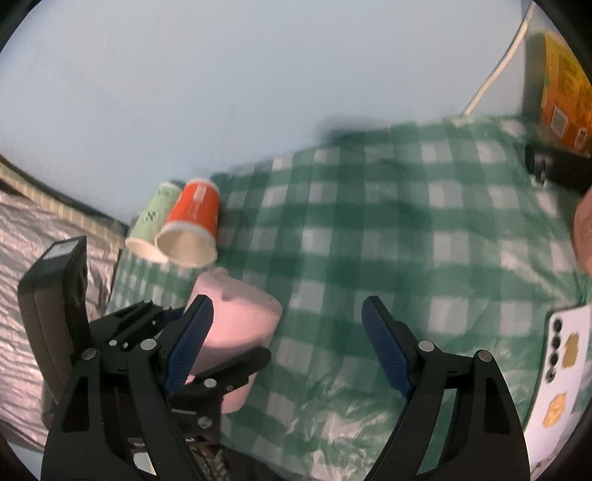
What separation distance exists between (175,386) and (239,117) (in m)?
0.290

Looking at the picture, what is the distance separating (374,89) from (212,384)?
30.1 cm

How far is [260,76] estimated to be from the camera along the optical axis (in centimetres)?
20.2

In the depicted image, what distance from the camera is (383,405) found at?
0.459 ft

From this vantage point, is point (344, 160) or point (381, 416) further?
point (344, 160)

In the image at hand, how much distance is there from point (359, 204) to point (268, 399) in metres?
0.222

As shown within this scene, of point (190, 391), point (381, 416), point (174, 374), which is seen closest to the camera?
point (174, 374)

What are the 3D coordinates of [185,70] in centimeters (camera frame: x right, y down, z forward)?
(-11.7, -19.5, 18.9)

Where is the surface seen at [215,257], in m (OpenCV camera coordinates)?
(-0.094, 0.022, 0.290)

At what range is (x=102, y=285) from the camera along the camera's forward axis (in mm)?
583

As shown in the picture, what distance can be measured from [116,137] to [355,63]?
0.380m

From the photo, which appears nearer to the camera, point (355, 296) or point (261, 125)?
point (355, 296)

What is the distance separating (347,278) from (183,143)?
0.998 ft

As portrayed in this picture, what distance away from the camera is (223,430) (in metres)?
0.195

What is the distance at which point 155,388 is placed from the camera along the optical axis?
0.161 feet

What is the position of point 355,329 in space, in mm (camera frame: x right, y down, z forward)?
(58, 77, 182)

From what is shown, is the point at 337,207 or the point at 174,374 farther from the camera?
the point at 337,207

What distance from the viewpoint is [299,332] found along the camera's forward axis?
20.6 cm

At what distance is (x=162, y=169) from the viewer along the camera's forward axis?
1.212 ft

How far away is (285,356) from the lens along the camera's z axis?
0.664 feet

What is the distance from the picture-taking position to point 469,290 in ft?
0.462

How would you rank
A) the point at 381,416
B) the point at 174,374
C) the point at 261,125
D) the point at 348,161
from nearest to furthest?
the point at 174,374 → the point at 381,416 → the point at 348,161 → the point at 261,125

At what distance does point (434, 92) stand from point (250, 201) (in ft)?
0.917
